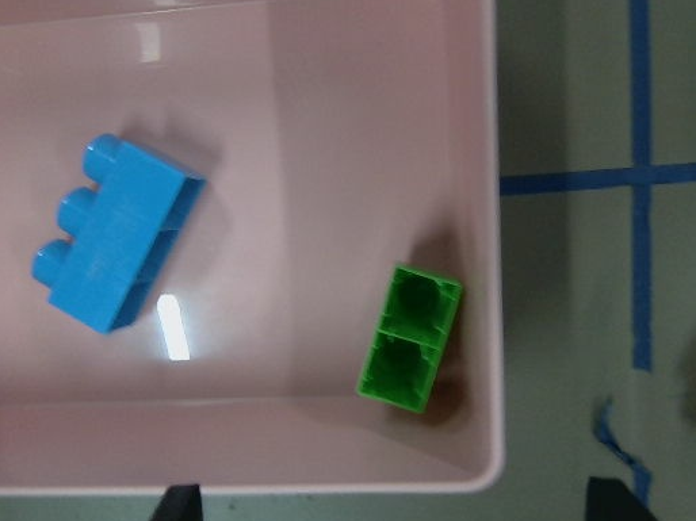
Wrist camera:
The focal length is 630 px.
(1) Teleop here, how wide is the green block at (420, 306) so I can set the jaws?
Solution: ~0.031m
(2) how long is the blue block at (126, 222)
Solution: ~0.094m
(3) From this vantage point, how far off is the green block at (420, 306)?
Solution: ~0.316m
